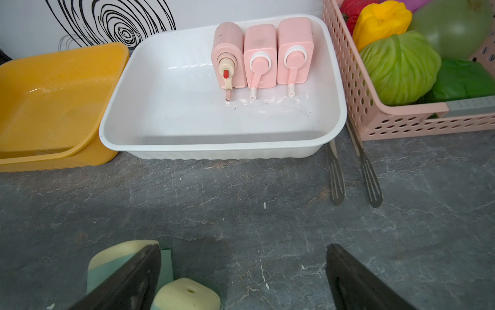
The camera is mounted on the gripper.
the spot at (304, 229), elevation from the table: 0 millimetres
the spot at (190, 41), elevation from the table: 50 millimetres
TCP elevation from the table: 150 millimetres
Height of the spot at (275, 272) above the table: 0 millimetres
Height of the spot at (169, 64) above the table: 18 millimetres
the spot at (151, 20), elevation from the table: 27 millimetres
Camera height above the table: 257 millimetres
